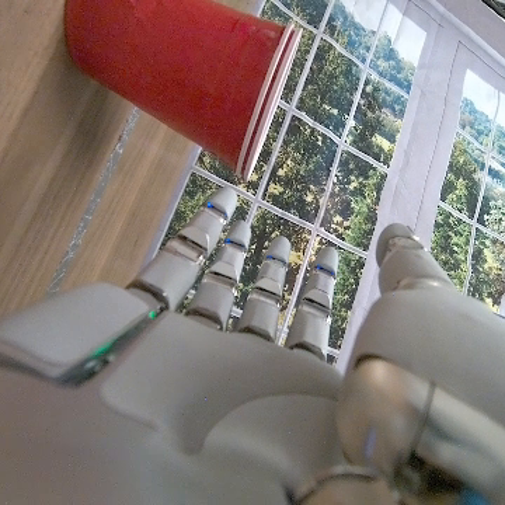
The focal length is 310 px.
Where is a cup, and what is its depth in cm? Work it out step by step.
Position in the image: (177, 63)
Edges: (65, 30), (275, 105)
Size in the image = sqrt((275 - 65)**2 + (105 - 30)**2) = 223 px
True size ~ 12.9 cm
Depth = focal length * true size / size in the image = 310 * 12.9 / 223 = 17.9 cm
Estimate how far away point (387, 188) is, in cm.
71.5
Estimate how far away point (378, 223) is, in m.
0.694
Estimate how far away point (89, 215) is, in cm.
29.4
